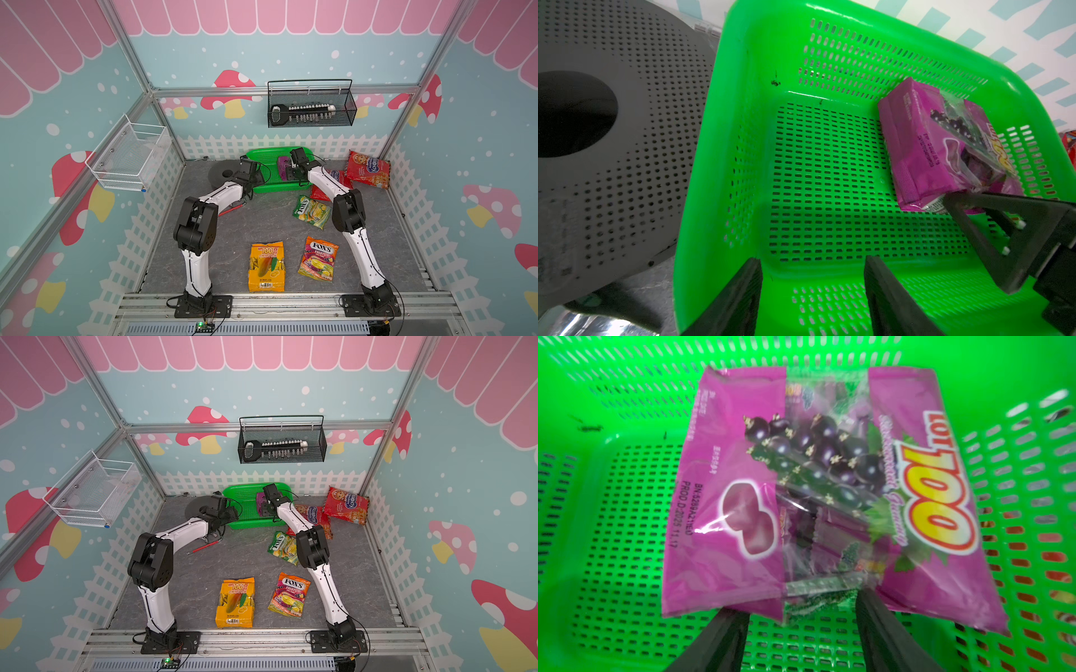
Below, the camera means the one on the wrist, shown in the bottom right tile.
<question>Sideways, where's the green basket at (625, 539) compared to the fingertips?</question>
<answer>16.6 cm to the left</answer>
